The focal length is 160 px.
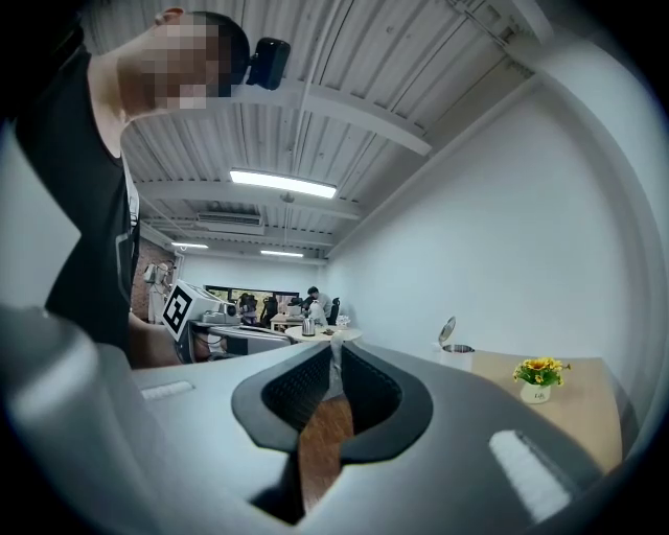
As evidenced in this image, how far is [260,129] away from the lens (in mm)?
1344

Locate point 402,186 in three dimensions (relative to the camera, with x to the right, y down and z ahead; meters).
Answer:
(0.827, -0.966, 1.739)

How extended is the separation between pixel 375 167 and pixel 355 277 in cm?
198.2

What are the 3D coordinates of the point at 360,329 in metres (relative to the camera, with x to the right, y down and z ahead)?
(0.451, 1.201, 2.774)

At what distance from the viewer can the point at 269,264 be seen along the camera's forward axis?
466.1 centimetres

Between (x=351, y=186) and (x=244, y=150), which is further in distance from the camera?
(x=351, y=186)

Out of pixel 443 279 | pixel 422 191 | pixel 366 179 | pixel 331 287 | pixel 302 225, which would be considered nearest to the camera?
pixel 443 279

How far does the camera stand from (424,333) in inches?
56.17

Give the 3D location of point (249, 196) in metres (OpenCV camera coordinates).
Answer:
(-1.385, -1.090, 2.231)

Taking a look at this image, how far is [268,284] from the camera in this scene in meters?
4.594

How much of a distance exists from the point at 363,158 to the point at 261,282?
13.999ft

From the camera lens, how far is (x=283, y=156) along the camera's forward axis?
1780 millimetres

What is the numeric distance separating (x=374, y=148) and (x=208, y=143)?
6.953 feet

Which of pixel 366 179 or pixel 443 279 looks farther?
pixel 366 179

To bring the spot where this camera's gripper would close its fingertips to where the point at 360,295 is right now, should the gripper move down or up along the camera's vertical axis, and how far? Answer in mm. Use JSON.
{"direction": "down", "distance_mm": 512}

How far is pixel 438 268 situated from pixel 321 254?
3905 mm

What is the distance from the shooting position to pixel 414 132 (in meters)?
1.189

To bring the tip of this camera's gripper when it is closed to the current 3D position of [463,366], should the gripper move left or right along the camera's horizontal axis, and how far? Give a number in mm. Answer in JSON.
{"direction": "right", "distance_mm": 500}

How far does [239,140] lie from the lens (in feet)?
4.755

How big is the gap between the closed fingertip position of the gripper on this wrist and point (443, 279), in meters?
1.563

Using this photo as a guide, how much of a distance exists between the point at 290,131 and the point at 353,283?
2.726 meters

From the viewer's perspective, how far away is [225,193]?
211.8cm

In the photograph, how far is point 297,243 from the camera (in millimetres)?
4727

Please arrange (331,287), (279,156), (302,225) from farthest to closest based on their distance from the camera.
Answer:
(331,287)
(302,225)
(279,156)

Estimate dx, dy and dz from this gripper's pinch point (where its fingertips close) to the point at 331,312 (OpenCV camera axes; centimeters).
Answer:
(-7.8, 100.9, 327.8)

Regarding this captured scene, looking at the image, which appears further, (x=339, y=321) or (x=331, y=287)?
(x=331, y=287)

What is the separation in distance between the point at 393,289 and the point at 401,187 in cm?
131.8
